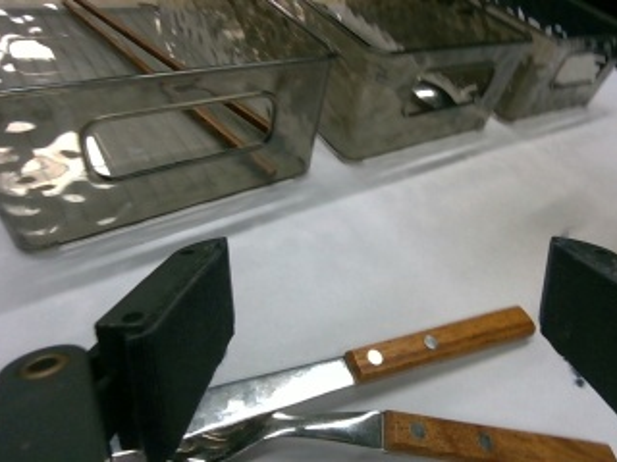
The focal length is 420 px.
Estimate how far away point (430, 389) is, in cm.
17.6
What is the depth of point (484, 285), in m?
0.226
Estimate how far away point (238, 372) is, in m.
0.163
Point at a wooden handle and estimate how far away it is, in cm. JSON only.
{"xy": [450, 341], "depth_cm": 18.0}
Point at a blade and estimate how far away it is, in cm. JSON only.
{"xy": [240, 399], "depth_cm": 14.4}
